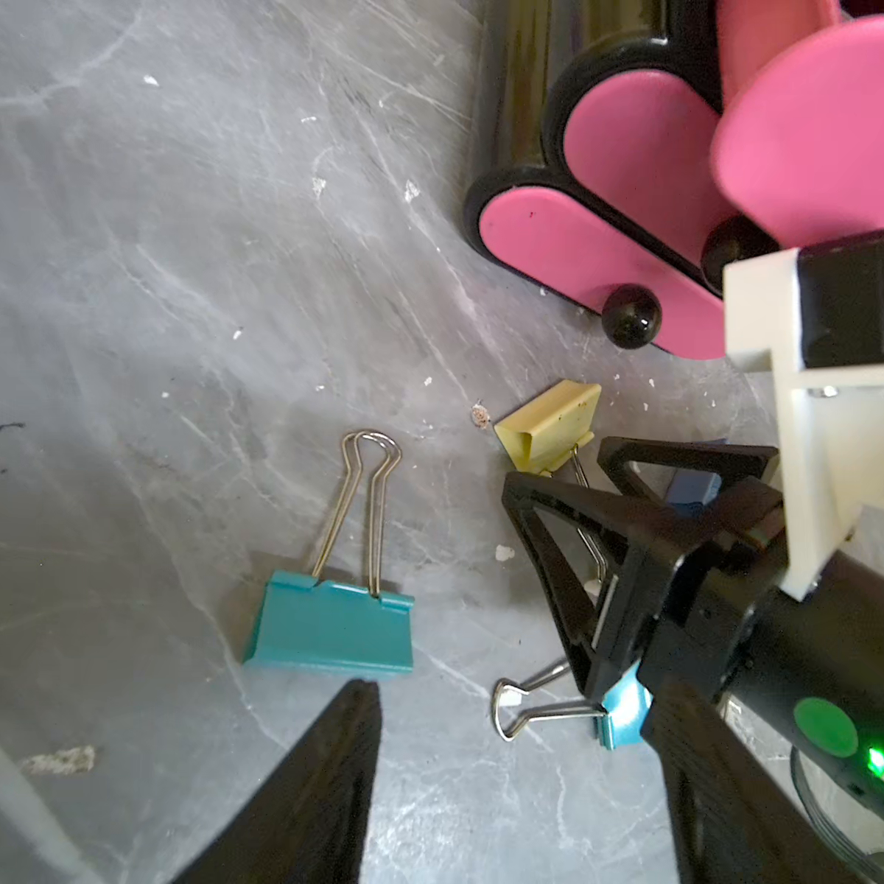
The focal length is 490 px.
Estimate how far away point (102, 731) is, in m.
0.14
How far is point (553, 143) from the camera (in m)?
0.18
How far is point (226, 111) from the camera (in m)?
0.19
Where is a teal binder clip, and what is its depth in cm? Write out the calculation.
Pixel: (328, 628)
Edges: (327, 671), (354, 431)
Size in the image = √((354 − 327)² + (671 − 431)²) = 242 px
Actual size ≈ 8.0 cm
Depth = focal length × actual size / size in the image = 490 × 8.0 / 242 = 16.2 cm
